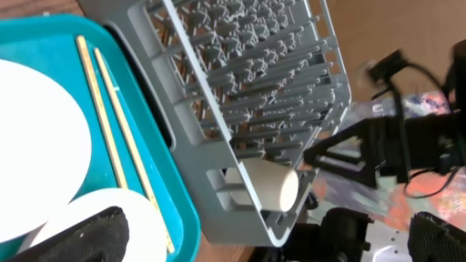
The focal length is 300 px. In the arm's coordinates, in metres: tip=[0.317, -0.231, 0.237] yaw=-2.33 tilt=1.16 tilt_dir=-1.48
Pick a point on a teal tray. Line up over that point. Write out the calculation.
Teal tray: at (30, 41)
Where the gripper would land: (21, 213)
Offset right in the picture ~ -0.009 m (as if seen from straight overhead; perspective puts the point's pixel right of the landing spot)
Offset up in the picture ~ 0.145 m
Picture right, in the arm's axes = (cos(yaw), sin(yaw)) = (cos(-2.33), sin(-2.33)) = (-0.688, -0.725)
Picture up, in the arm's axes = (-sin(yaw), cos(yaw)) = (0.725, -0.688)
Move = offset right * picture right + offset up * picture up = -0.009 * (-0.688, -0.725) + 0.145 * (0.725, -0.688) = (0.111, -0.093) m
Target = tip + move = (0.317, -0.231) + (0.111, -0.093) = (0.428, -0.324) m
Distance to move = sqrt(0.111**2 + (-0.093)**2) = 0.145 m
Lined up before moving (within 0.02 m)? 0.145 >= 0.02, so no
